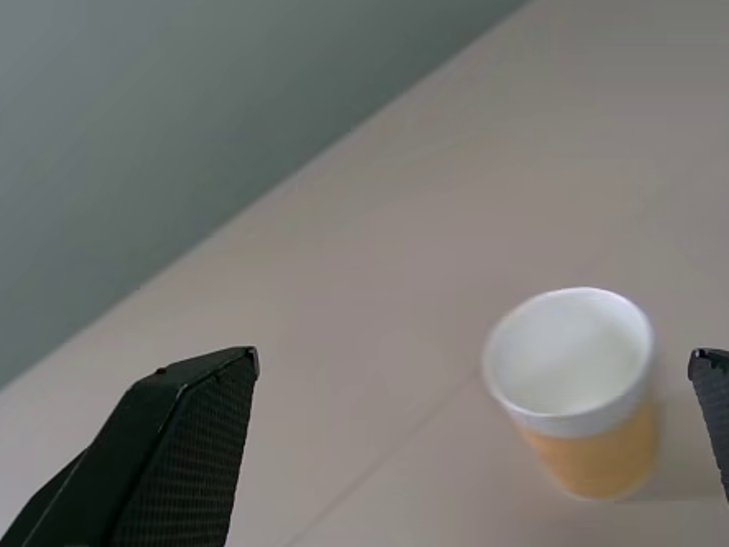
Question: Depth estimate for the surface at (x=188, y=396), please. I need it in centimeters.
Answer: 7.5 cm

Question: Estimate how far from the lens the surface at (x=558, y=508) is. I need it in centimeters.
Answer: 30.7 cm

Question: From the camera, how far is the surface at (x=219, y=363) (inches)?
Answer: 3.5 in

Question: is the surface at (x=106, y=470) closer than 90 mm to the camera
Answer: yes

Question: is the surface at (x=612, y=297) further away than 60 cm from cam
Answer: no

